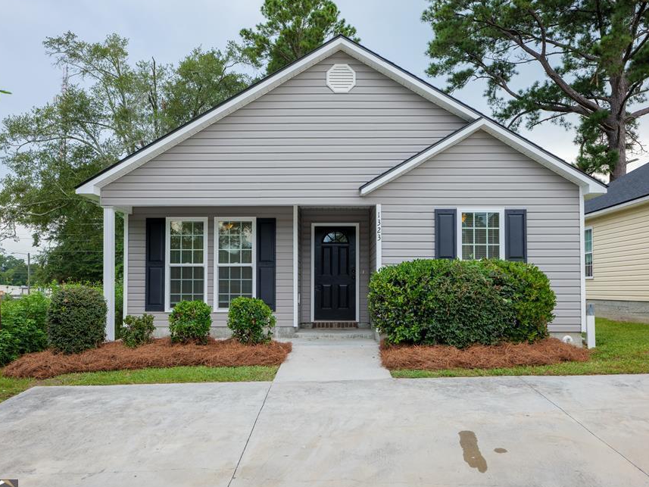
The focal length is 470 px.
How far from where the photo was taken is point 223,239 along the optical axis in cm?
976

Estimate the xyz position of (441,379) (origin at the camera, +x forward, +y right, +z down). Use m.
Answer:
(6.06, 1.50, 1.75)

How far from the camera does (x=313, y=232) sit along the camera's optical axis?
10317mm

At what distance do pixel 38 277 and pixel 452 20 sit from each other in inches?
1194

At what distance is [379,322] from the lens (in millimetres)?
7512

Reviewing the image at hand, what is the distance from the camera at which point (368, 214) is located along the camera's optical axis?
10.3m

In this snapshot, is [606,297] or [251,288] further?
[606,297]

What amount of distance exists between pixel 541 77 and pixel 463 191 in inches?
704

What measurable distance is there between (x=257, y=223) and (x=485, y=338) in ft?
16.3

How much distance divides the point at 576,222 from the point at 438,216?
2540mm

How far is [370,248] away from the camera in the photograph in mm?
10061

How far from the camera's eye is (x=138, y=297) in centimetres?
964

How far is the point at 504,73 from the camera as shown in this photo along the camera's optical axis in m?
23.3

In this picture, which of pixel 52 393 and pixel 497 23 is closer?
pixel 52 393

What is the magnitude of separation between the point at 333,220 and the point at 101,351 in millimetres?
5163

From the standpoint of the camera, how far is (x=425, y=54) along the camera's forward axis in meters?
23.6

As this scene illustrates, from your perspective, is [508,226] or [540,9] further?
[540,9]

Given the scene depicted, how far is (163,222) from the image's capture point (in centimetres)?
972

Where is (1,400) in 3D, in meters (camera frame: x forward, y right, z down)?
(5.60, -3.81, 1.85)

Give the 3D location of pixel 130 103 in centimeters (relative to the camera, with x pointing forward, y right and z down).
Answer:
(2627, -1070, -773)

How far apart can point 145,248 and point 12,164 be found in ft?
58.2

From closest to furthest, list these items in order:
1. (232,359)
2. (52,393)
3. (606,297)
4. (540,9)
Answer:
(52,393)
(232,359)
(606,297)
(540,9)

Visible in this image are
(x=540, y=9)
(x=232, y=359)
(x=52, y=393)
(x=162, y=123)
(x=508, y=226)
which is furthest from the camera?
(x=162, y=123)
